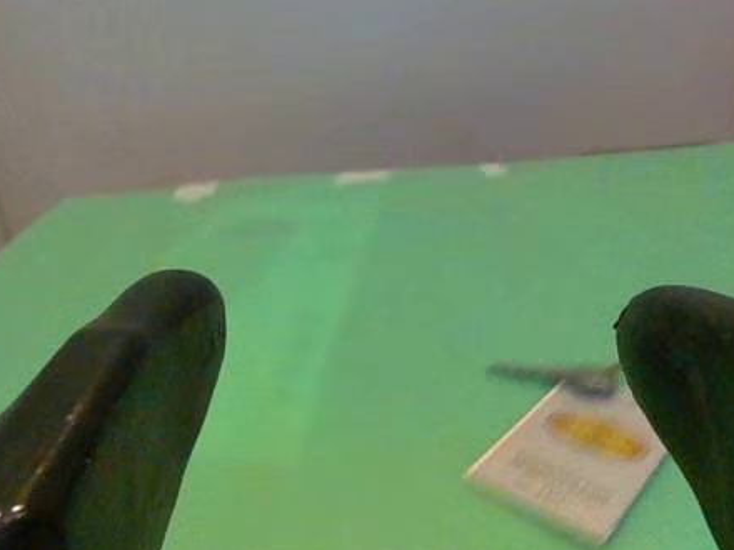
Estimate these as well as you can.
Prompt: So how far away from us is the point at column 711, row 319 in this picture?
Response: Approx. 82 mm

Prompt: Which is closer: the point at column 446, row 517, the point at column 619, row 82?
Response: The point at column 446, row 517

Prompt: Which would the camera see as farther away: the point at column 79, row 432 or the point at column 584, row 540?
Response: The point at column 584, row 540

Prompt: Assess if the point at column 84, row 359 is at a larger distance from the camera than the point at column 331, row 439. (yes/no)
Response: No

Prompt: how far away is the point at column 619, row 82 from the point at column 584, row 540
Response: Approx. 678 mm

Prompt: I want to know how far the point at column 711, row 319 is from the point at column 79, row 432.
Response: Approx. 72 mm

